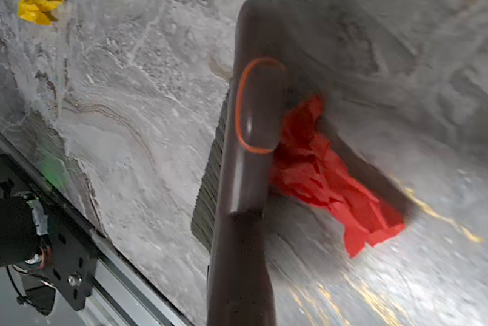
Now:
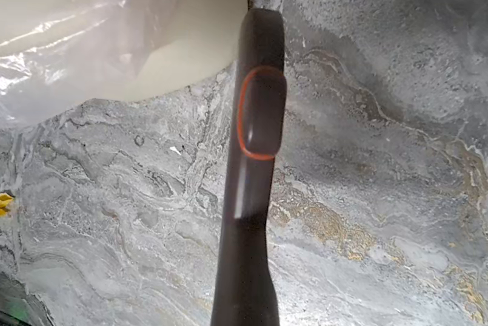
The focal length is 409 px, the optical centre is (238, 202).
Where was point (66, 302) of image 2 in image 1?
[120, 189]
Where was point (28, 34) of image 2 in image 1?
out of view
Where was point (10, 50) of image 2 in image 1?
out of view
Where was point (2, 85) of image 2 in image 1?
out of view
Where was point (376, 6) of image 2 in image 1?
out of view
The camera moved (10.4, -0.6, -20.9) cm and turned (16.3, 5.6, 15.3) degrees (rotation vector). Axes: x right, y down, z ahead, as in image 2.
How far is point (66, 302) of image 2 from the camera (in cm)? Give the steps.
Same point in image 1: (120, 189)
Lens distortion: small, but non-square pixels can throw off triangulation
Depth ~ 52.2 cm
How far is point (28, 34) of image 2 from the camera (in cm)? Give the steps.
Same point in image 1: out of view, so can't triangulate
Depth ~ 21.0 cm
